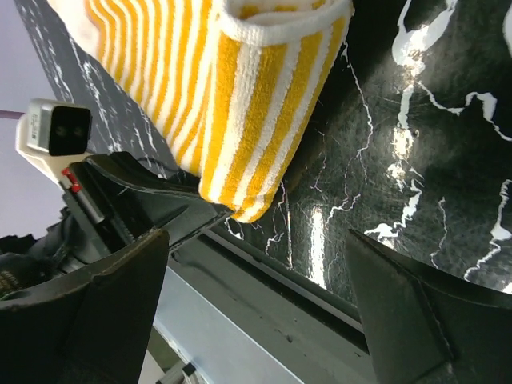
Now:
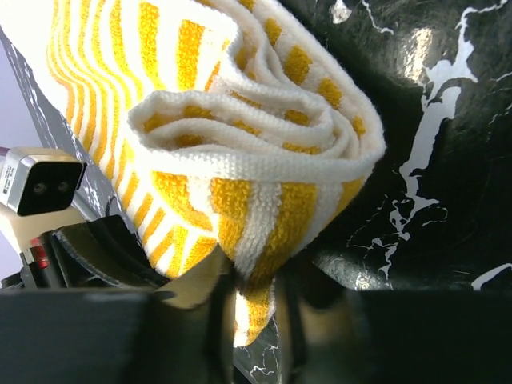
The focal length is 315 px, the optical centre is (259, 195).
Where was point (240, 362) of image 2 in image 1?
[256, 245]
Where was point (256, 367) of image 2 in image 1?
[269, 240]
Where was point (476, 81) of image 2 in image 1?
out of view
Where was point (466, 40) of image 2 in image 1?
out of view
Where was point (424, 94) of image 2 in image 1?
out of view
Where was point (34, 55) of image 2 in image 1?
out of view
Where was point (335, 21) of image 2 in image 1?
out of view
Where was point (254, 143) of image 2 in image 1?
out of view
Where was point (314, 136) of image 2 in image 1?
out of view
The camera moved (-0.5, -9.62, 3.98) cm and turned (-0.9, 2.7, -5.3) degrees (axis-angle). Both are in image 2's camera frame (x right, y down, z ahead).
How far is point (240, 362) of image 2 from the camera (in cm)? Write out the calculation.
In image 1: (256, 245)
Lens distortion: small
Corrected for the turn = (256, 245) rotated by (0.9, -2.7, 5.3) degrees = (237, 239)
Shift in y = 239 - 362 = -123 px
Pixels from centre = 239 - 195 = 44 px
Depth = (focal length * move down - pixels from centre * move ahead) / shift = (315 * (-9.62) - 44 * 3.98) / (-123) = (-3030.3 - 175.12) / (-123) = -3205.42 / (-123) = 26.1 cm
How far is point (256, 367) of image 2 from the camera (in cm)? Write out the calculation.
In image 1: (269, 240)
Lens distortion: small
Corrected for the turn = (269, 240) rotated by (0.9, -2.7, 5.3) degrees = (250, 235)
Shift in y = 235 - 367 = -132 px
Pixels from centre = 235 - 195 = 40 px
Depth = (focal length * move down - pixels from centre * move ahead) / shift = (315 * (-9.62) - 40 * 3.98) / (-132) = (-3030.3 - 159.2) / (-132) = -3189.5 / (-132) = 24.2 cm
